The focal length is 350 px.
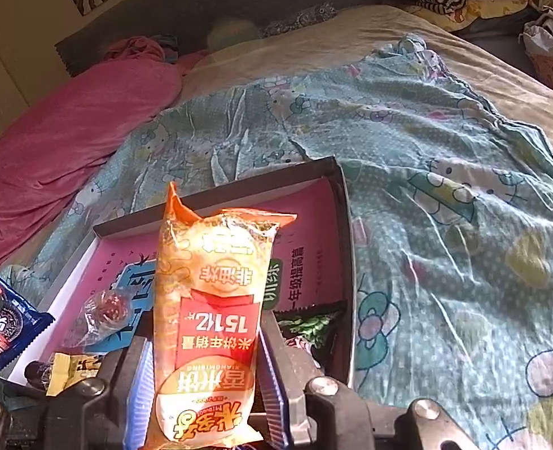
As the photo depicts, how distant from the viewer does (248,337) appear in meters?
0.103

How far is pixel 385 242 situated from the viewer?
244 millimetres

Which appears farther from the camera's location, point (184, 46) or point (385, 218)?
point (184, 46)

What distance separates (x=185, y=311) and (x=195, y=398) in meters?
0.030

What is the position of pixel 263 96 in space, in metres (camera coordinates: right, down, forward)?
(-0.016, -0.218, 0.563)

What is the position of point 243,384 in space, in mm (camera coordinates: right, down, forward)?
(-9, 51, 104)

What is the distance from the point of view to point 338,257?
24.4 centimetres

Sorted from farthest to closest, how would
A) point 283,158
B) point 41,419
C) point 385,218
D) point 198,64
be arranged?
point 198,64
point 283,158
point 385,218
point 41,419

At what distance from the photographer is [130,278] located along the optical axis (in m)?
0.324

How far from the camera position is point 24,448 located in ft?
0.166

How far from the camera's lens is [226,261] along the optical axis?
10.0 cm

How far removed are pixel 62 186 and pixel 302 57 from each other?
0.692 m

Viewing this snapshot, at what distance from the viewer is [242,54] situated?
136.9 cm

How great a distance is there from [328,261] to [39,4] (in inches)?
114.78

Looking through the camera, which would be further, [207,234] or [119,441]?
[207,234]

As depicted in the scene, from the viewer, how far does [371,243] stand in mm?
251

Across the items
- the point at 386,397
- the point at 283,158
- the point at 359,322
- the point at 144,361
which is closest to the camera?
the point at 144,361

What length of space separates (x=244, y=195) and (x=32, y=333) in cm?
22.8

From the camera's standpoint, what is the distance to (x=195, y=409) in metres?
0.098

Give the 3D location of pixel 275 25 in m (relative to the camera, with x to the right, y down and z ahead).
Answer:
(0.035, -1.032, 1.591)

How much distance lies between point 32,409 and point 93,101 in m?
0.926

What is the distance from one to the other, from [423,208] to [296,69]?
63.1 centimetres

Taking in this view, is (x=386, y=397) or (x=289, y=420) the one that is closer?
(x=289, y=420)
